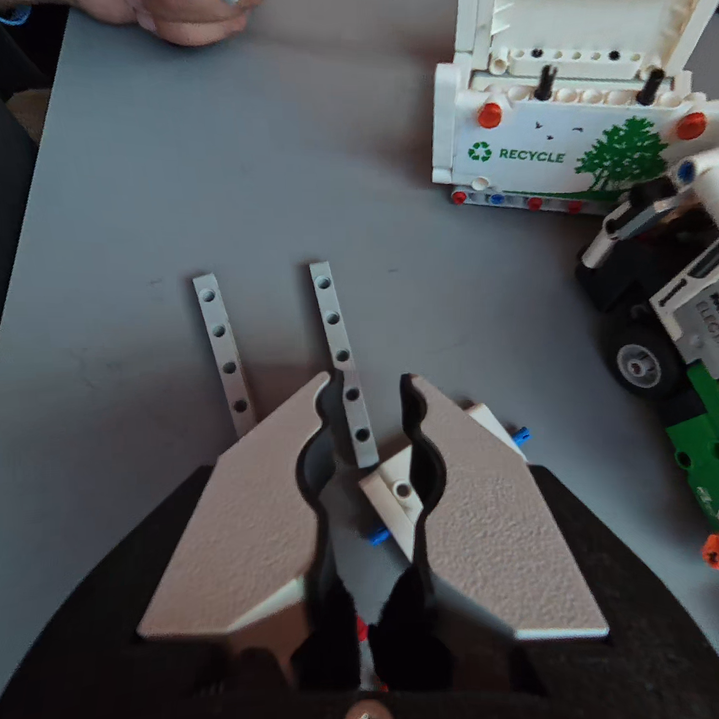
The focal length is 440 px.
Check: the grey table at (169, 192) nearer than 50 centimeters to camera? yes
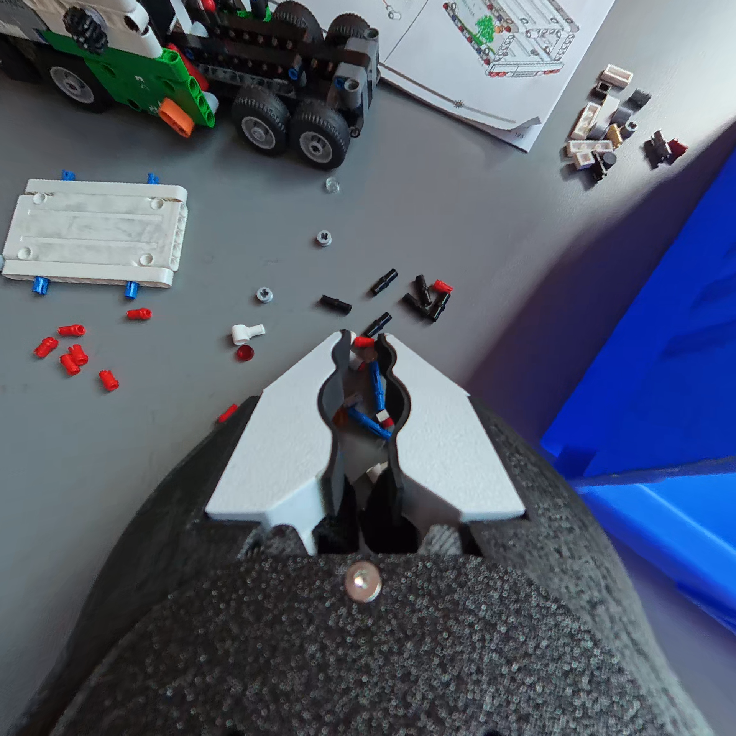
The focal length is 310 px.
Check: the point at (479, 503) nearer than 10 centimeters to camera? yes
